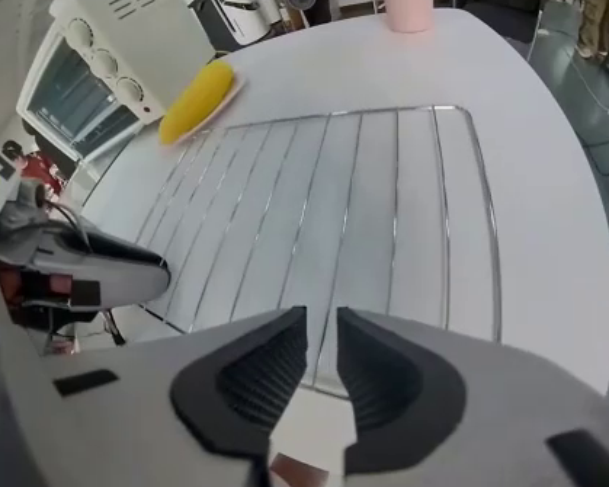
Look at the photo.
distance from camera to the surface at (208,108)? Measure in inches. Roughly 10.3in from the viewpoint.
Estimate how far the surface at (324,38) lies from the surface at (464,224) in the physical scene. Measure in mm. They're about 377mm apart.
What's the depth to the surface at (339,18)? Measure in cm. Roughly 203.6cm from the viewpoint.
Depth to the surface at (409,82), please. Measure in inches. 6.8in from the camera.
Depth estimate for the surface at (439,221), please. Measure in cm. About 12.5cm.
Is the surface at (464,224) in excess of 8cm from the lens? Yes
